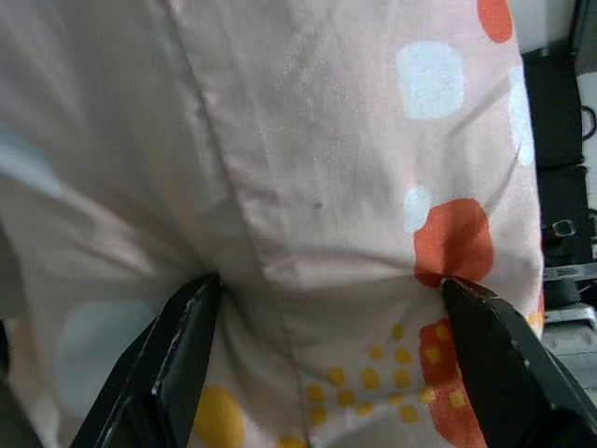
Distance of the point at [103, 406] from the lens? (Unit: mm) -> 64 mm
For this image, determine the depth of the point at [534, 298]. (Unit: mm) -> 111 mm
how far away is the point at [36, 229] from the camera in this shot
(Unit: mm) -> 90 mm
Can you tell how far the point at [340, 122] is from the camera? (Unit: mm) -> 87 mm
